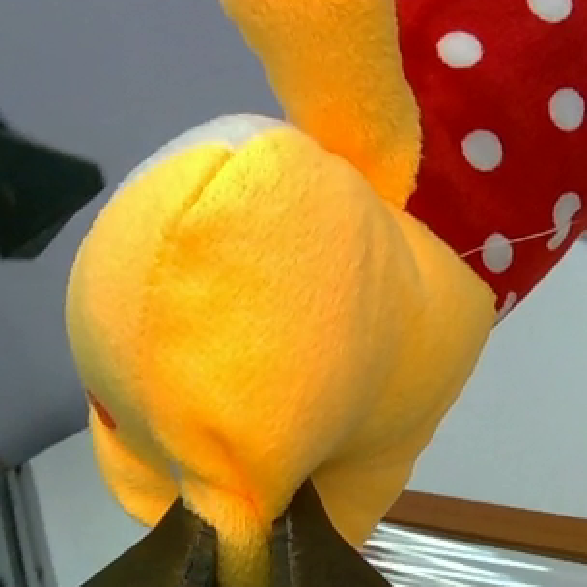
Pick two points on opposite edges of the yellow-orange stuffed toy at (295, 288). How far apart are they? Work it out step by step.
Real span: about 7.0 cm
Opposite edges: (107, 206), (474, 366)
Span in the image = sqrt((474 - 107)^2 + (366 - 206)^2) = 400 px
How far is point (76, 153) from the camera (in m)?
0.759
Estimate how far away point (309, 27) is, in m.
0.129
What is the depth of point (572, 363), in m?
0.764
